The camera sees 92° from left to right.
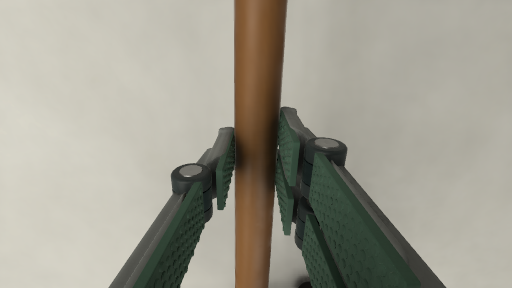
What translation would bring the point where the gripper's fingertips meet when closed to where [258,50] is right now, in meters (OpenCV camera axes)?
(0.001, -0.063, -0.032)

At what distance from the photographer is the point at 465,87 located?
30.1 cm

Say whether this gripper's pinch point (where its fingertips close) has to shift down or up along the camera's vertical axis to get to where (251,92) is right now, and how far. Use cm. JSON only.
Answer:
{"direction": "up", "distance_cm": 4.0}

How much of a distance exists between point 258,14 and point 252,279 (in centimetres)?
20.1

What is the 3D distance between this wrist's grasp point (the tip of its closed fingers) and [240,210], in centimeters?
4.7

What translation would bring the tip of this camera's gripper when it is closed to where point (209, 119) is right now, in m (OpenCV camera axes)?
(-0.059, -0.040, 0.142)

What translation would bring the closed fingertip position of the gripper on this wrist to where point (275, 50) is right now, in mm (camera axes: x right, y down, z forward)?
(11, -64, -29)

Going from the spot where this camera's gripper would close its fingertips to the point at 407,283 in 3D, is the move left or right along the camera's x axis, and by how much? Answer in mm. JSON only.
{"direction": "right", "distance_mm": 32}

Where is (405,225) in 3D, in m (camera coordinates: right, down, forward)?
(0.230, 0.125, 0.383)

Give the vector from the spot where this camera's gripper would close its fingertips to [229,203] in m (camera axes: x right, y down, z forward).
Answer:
(-0.039, 0.079, 0.192)

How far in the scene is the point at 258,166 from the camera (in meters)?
0.172

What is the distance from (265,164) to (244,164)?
1.5 cm

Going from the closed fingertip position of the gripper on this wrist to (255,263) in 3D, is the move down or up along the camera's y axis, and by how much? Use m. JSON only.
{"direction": "down", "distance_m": 0.090}

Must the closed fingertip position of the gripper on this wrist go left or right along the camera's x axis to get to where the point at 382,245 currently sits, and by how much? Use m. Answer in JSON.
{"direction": "right", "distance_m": 0.031}

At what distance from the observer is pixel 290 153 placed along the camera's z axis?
12.7cm

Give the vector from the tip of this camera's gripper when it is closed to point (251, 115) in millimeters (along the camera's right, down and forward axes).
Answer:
(-3, -27, -16)

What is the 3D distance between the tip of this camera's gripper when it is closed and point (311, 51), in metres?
0.171

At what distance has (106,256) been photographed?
16.09 inches

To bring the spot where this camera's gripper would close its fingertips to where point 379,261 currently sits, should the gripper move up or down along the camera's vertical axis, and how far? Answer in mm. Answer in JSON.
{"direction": "down", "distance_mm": 21}
